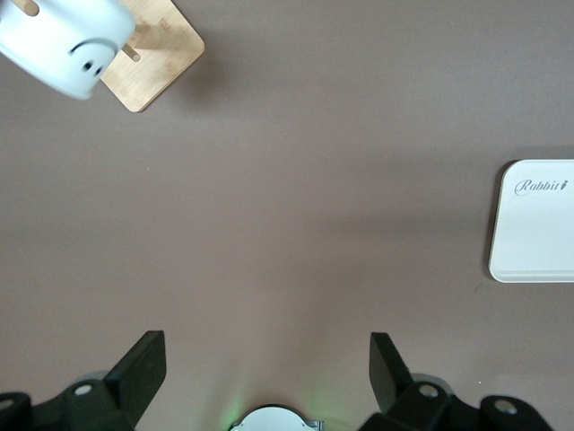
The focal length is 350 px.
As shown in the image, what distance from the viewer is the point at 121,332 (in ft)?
2.194

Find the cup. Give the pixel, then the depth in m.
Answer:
(63, 41), 0.266 m

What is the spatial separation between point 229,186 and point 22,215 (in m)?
0.372

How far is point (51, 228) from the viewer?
615 millimetres

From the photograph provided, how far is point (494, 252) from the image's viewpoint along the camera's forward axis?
614mm

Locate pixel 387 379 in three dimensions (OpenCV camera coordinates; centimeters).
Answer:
(3.5, 5.7, 12.3)

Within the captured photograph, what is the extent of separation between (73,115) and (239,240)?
0.341 m

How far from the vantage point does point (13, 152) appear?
1.906 ft

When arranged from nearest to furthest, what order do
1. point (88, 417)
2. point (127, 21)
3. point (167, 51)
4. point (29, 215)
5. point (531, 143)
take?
point (88, 417)
point (127, 21)
point (167, 51)
point (531, 143)
point (29, 215)

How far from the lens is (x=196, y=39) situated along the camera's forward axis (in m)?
0.527

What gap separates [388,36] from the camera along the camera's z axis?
53.2 cm

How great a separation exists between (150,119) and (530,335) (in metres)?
0.801

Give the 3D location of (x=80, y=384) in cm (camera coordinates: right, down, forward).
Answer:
(-6.5, 5.1, 10.6)

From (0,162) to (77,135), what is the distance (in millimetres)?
146

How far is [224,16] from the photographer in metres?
0.527

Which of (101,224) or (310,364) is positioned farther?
(310,364)

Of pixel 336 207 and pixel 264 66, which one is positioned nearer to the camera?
pixel 264 66

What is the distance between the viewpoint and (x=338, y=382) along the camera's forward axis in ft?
2.282
